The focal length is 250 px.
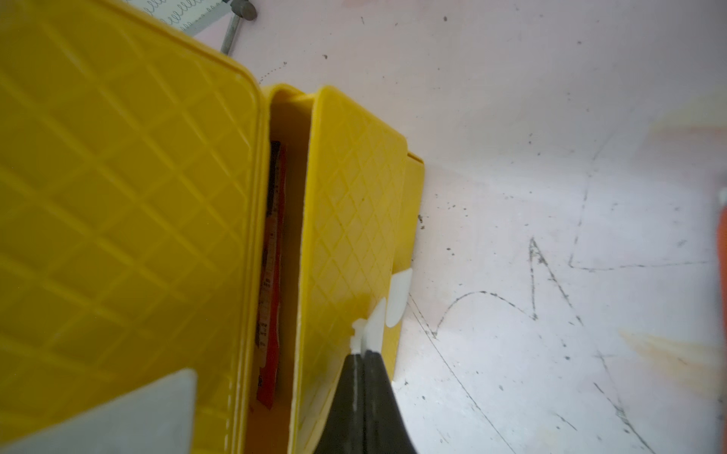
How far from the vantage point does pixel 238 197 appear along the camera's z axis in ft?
0.25

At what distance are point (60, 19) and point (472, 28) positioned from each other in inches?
8.59

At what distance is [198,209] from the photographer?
0.07m

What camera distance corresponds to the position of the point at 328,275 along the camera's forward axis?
9.4 cm

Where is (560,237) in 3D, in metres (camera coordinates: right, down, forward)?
(0.126, 0.008, 0.160)

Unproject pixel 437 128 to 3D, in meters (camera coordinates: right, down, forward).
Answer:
(0.061, -0.070, 0.200)

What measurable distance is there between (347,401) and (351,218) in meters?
0.06

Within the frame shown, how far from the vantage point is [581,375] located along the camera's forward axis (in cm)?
15.5

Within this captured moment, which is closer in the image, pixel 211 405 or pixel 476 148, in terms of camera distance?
pixel 211 405

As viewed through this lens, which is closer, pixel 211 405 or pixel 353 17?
pixel 211 405

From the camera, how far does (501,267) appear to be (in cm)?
17.8

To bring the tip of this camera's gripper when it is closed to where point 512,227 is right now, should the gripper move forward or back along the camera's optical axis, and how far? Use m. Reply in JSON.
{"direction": "forward", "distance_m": 0.079}

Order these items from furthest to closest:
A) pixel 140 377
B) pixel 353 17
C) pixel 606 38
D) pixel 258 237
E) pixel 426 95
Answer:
pixel 353 17
pixel 426 95
pixel 606 38
pixel 258 237
pixel 140 377

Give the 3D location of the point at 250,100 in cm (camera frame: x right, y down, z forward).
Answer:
(-3.2, -3.4, 7.5)

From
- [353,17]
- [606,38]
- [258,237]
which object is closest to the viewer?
[258,237]

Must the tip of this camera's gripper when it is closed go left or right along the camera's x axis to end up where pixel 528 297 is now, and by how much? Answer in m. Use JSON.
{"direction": "right", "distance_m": 0.112}

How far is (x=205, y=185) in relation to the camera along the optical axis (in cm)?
6.9

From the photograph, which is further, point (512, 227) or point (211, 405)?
point (512, 227)

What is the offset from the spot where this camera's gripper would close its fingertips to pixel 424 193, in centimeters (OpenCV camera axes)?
(5.1, -7.3, 11.1)

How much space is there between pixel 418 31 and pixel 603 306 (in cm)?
22.1

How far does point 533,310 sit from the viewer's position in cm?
16.8

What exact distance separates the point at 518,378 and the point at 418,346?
2.75 inches

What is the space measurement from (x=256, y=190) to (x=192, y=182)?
0.02 metres

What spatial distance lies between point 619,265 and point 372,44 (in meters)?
0.24

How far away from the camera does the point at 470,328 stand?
0.19 m

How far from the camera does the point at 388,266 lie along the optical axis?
0.14 m

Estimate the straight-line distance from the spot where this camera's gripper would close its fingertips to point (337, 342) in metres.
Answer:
0.01
